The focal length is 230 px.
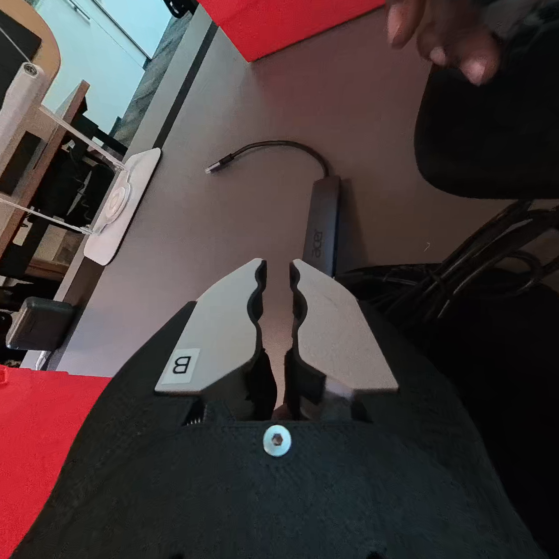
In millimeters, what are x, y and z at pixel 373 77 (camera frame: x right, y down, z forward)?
(78, -166, 193)

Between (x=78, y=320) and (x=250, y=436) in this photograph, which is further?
(x=78, y=320)

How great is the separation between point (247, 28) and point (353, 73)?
168 millimetres

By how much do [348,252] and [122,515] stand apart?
0.497 ft

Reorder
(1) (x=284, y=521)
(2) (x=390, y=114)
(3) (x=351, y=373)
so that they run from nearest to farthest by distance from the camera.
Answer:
1. (1) (x=284, y=521)
2. (3) (x=351, y=373)
3. (2) (x=390, y=114)

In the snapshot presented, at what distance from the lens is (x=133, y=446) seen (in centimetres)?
5.2

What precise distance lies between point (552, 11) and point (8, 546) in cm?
35.5

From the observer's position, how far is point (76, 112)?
4.145 ft

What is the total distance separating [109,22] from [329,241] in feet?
17.980

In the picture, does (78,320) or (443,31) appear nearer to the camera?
(443,31)

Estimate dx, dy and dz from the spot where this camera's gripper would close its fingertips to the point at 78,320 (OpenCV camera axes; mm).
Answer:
(-331, 77, 243)

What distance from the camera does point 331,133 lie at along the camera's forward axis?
7.93 inches

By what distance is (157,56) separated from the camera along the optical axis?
145.08 inches

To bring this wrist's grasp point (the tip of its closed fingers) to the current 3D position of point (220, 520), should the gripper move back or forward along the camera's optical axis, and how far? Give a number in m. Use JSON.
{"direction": "back", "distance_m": 0.104}

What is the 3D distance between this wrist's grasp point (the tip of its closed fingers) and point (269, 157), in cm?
15.0

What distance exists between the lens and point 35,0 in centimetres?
286.0

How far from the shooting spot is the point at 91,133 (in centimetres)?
132.2

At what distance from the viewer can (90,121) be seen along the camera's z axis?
1.306m

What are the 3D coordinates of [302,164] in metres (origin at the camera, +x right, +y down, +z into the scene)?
(0.020, -0.103, 0.210)

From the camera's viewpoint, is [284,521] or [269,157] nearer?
[284,521]

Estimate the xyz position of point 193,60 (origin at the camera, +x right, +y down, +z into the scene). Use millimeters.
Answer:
(-173, -437, 469)

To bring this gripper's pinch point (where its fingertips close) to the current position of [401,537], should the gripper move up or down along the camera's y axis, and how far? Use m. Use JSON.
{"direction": "down", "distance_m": 0.051}

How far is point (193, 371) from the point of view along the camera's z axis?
6.8 centimetres

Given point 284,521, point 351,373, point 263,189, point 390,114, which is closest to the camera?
point 284,521

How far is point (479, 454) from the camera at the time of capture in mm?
51

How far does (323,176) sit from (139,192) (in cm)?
35.1

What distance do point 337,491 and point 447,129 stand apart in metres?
0.172
